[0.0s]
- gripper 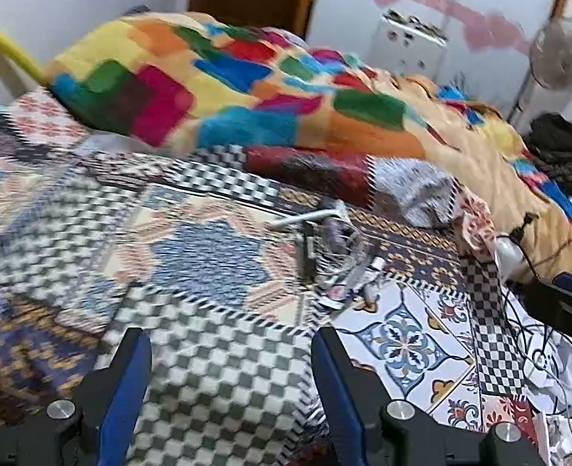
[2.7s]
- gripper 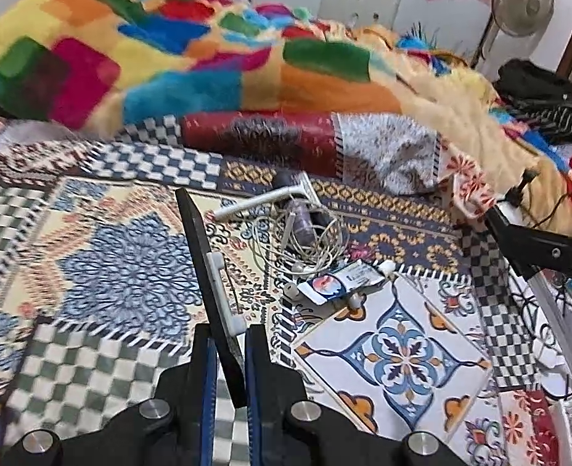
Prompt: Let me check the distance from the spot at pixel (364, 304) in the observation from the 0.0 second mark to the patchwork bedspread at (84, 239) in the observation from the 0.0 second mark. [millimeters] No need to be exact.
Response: 326mm

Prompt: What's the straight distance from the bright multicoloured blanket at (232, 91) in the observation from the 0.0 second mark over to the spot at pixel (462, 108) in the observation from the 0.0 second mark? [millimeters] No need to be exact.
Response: 878mm

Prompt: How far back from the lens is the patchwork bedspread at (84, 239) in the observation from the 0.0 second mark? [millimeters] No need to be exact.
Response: 388mm

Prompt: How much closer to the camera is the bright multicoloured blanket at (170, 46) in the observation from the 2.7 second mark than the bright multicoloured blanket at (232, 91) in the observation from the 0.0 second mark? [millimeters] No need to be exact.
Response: 132mm

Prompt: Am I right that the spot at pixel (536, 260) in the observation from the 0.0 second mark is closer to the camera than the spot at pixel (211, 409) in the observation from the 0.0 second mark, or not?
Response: No

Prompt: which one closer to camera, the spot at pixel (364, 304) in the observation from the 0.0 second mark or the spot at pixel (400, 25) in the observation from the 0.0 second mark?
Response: The spot at pixel (364, 304) in the observation from the 0.0 second mark

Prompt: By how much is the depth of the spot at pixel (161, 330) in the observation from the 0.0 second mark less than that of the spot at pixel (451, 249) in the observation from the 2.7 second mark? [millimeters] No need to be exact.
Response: 82mm

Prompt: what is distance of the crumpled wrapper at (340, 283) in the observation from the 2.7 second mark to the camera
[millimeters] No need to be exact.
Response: 318mm

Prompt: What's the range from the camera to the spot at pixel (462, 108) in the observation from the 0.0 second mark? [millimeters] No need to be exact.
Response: 1177mm

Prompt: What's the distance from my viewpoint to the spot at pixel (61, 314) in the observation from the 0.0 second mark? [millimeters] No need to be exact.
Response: 311mm

